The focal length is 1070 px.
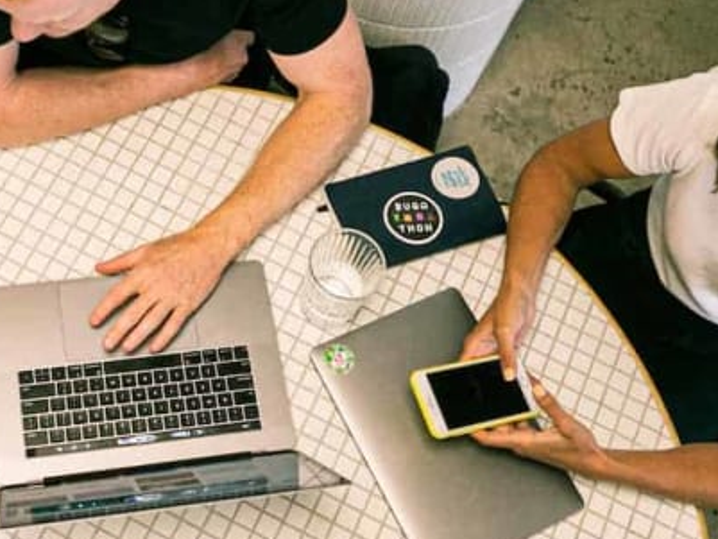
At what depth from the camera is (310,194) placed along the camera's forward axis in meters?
1.51

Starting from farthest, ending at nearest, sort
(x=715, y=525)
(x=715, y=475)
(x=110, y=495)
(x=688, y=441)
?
(x=715, y=525) → (x=688, y=441) → (x=715, y=475) → (x=110, y=495)

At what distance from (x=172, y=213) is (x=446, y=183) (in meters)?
0.39

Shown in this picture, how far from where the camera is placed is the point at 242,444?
4.36 ft

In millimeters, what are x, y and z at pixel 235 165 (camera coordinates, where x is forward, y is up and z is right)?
(1519, 148, -175)

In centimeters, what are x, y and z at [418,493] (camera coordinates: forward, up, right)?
(136, -28, 7)

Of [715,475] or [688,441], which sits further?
[688,441]

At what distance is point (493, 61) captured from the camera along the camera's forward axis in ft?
8.72

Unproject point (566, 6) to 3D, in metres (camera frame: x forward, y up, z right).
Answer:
(2.76, 0.65, 0.50)

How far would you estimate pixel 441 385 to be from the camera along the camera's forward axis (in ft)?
4.58

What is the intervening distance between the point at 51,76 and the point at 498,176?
1.31 metres

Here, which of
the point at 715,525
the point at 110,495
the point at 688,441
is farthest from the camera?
the point at 715,525

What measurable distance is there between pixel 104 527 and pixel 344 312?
408 mm

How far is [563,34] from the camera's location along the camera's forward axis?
2.73 meters

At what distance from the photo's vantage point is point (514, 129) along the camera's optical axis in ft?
8.55

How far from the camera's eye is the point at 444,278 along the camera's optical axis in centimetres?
151

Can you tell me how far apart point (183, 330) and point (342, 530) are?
32 centimetres

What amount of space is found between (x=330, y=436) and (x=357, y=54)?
543mm

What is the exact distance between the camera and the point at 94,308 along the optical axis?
1350 mm

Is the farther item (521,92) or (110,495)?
(521,92)

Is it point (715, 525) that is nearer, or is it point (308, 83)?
point (308, 83)

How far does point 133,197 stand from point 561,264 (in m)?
0.60

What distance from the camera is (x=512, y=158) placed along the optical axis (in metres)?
2.57
